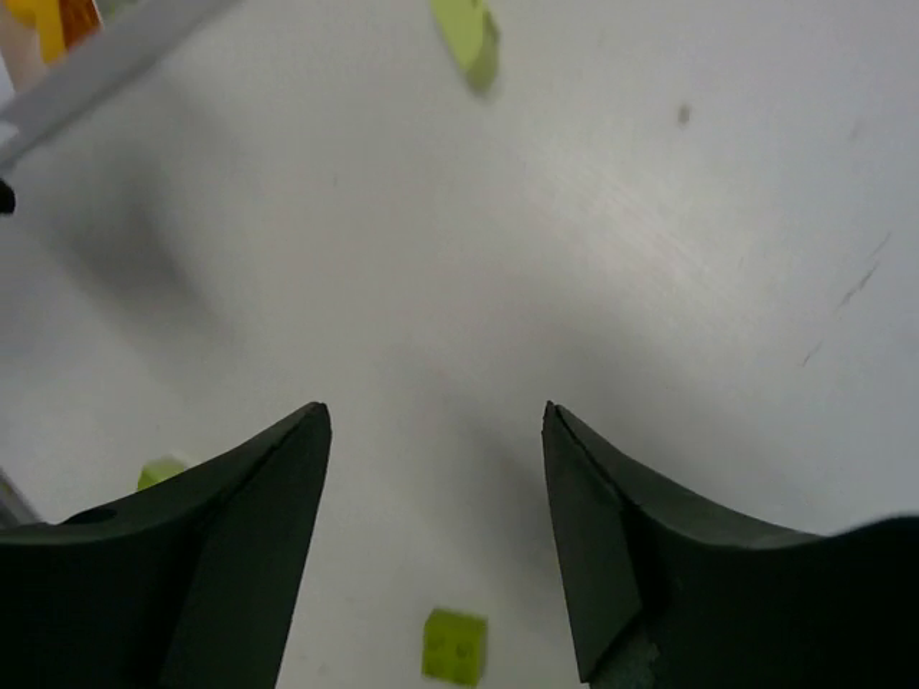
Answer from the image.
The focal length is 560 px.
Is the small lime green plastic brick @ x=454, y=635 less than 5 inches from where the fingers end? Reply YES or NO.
NO
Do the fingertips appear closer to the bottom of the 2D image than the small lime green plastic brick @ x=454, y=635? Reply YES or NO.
NO
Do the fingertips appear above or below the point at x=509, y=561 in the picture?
above
